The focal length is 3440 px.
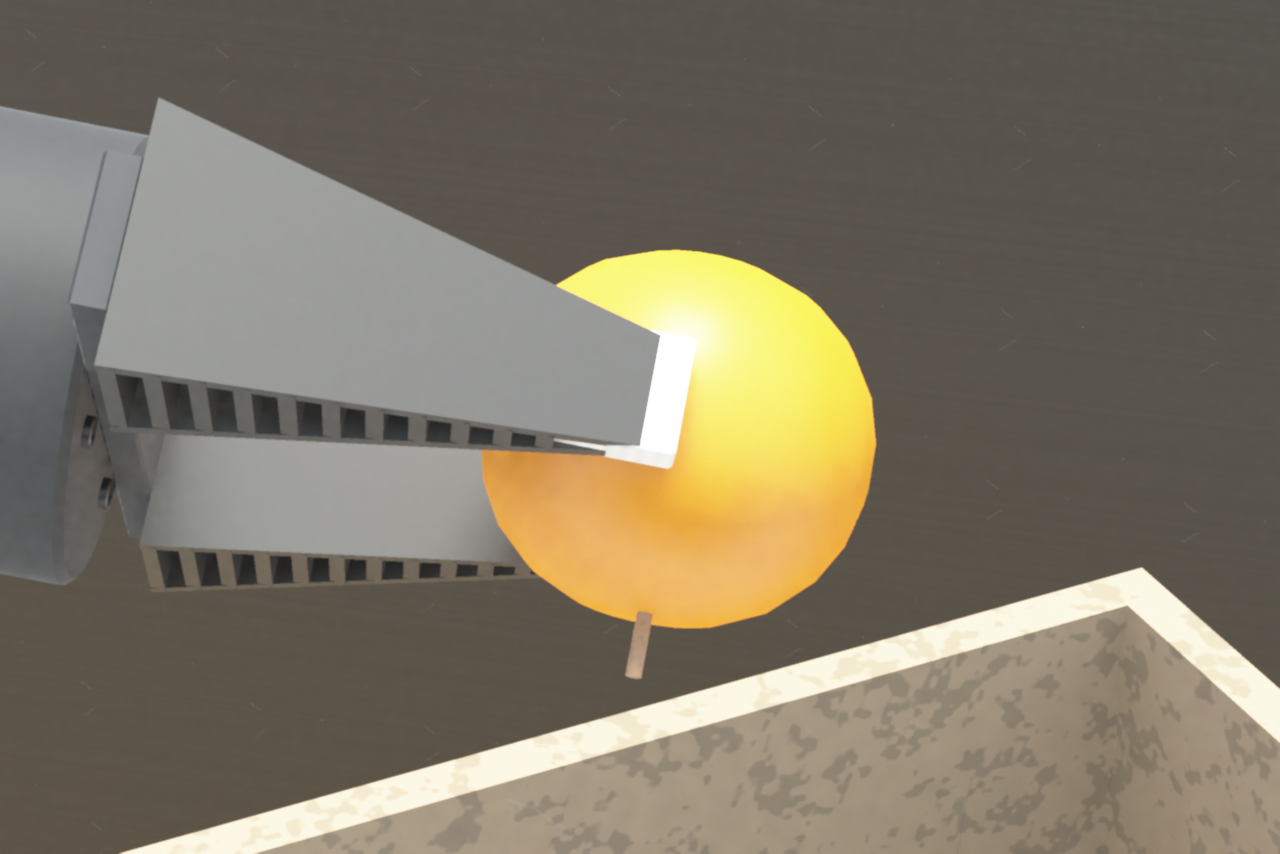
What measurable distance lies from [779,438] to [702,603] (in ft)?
0.099

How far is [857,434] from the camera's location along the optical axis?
0.530 meters

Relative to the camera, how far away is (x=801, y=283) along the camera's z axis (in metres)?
0.868

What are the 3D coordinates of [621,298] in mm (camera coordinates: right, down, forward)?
(-3, -20, 523)

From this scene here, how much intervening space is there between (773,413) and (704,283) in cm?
2.4

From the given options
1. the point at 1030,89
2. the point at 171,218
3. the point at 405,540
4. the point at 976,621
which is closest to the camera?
the point at 976,621

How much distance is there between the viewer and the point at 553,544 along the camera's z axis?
0.526 m

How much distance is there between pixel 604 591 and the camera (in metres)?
0.530

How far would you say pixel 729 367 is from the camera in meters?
0.516

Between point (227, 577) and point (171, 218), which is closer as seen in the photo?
point (171, 218)

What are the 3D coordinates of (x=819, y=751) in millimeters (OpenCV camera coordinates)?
(21, 37, 394)

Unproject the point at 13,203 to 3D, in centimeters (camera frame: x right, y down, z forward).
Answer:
(-9.3, -3.3, 51.1)

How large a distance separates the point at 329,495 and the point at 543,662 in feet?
1.238

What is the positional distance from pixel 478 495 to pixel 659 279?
0.065m

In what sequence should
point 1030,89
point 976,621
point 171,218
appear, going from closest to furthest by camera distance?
point 976,621 → point 171,218 → point 1030,89

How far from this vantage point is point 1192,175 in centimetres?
83.2

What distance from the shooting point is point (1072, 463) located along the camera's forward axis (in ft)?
2.883

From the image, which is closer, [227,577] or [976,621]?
[976,621]

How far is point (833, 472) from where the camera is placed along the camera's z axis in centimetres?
52.4

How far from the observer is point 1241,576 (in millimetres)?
886

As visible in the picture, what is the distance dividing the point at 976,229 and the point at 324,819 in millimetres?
504

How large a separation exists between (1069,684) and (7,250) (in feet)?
0.603
